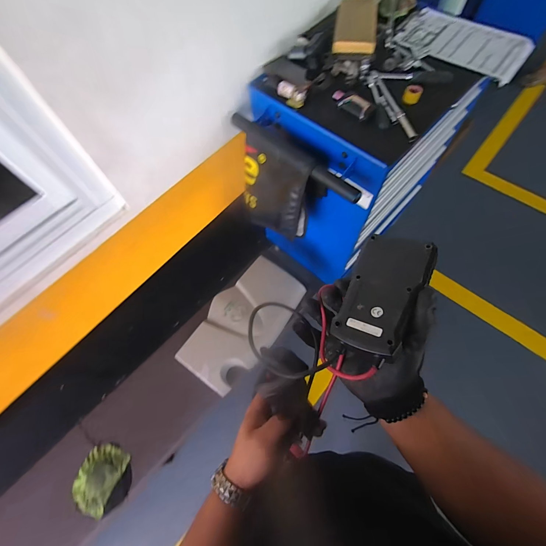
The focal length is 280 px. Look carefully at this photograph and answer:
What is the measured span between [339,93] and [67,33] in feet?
1.873

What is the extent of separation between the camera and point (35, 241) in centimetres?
64.0

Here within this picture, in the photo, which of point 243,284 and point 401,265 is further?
point 243,284

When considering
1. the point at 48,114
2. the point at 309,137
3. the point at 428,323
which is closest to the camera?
the point at 428,323

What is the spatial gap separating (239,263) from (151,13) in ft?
5.114

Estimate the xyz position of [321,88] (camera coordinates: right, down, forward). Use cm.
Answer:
(12.9, -49.0, 74.5)

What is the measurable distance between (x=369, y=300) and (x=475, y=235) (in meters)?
2.040

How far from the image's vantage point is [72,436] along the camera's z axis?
937 mm

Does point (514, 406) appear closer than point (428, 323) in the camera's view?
No

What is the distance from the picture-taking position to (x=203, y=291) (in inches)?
73.05

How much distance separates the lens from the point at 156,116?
2.237 feet

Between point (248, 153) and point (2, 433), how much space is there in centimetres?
145.7

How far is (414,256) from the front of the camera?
12.46 inches

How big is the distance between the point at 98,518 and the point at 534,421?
191.0 centimetres

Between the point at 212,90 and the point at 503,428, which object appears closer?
the point at 212,90

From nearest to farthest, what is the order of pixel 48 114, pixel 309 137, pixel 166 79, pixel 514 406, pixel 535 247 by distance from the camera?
pixel 48 114
pixel 166 79
pixel 309 137
pixel 514 406
pixel 535 247

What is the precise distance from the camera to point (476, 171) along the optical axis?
170.3 cm

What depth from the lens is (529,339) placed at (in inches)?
53.53

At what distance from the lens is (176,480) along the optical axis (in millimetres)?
1251

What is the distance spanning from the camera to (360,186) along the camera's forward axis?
0.741 metres

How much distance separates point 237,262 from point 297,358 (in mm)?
1722

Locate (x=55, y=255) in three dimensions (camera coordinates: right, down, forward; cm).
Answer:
(-53.2, -4.3, 68.3)

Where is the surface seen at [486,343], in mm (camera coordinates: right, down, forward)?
(1138, 375, 1488)
